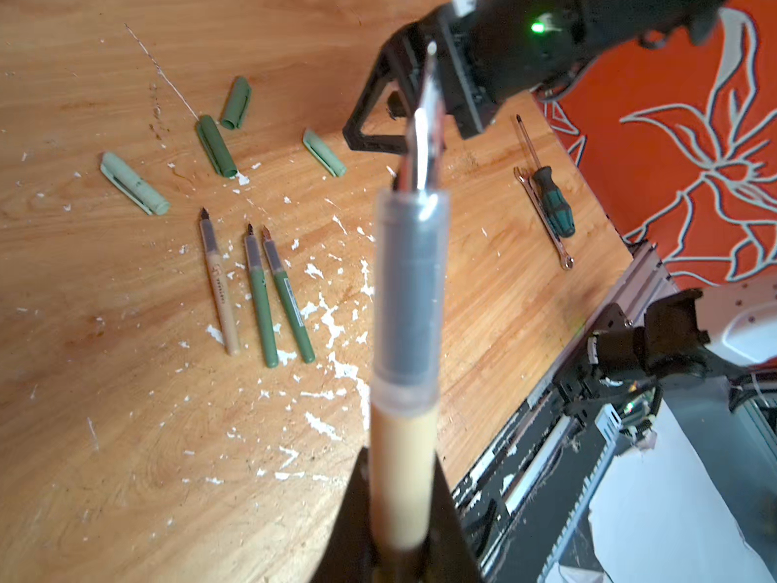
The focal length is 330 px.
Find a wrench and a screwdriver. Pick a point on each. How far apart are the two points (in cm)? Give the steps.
Wrench: at (567, 261), depth ≈ 50.0 cm
Screwdriver: at (557, 209), depth ≈ 49.5 cm
Offset across the image ≈ 7.3 cm
Depth offset = 50.0 - 49.5 = 0.5 cm
Straight-line distance = √(offset across the image² + depth offset²) = √(7.3² + 0.5²) = 7.3 cm
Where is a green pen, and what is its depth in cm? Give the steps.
Location: (281, 279)
Edge pixels: (263, 227), (309, 362)
Size in pixels = √((309 - 263)² + (362 - 227)²) = 143 px
True size ≈ 12.5 cm
Depth = focal length · true size / size in pixels = 330 · 12.5 / 143 = 28.8 cm
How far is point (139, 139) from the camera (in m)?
0.291
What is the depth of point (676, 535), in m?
0.434
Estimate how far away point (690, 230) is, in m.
0.592
